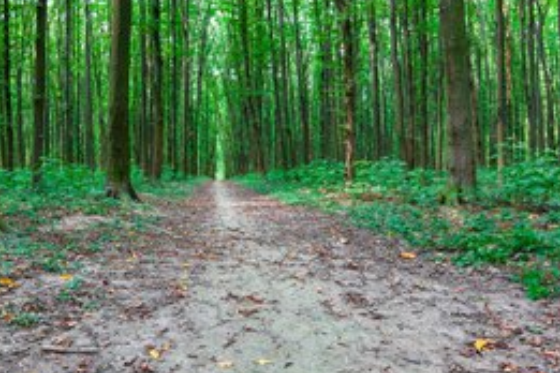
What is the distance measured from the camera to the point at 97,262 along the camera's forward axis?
5.81 m

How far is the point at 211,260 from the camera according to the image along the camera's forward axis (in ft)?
20.9

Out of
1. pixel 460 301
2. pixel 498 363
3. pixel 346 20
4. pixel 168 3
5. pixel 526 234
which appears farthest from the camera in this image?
pixel 168 3

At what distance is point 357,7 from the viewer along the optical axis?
14697 mm

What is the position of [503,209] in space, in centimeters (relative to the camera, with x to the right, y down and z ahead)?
(364, 34, 858)

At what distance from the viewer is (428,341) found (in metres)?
3.86

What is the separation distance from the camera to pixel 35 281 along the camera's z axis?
4.80 metres

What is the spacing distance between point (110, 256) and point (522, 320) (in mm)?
4602

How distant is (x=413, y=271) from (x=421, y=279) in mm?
338

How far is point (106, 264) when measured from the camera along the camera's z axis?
575 centimetres

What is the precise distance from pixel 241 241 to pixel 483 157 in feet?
78.2

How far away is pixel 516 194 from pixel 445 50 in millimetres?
2938

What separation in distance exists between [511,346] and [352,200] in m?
7.70

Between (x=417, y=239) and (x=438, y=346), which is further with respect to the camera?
(x=417, y=239)

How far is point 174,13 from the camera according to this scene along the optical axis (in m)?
20.9

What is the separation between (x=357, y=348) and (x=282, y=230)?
4940 mm

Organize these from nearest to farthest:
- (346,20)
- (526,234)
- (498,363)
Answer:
(498,363) < (526,234) < (346,20)

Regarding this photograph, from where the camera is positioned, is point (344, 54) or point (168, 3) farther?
point (168, 3)

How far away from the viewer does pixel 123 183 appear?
11132 millimetres

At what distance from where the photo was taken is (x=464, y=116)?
9.07 meters

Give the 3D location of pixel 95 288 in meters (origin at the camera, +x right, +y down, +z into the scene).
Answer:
(-1.93, 1.04, 4.85)

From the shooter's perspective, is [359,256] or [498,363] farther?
[359,256]

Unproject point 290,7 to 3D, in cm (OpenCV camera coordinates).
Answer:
(38, -1005, 2658)
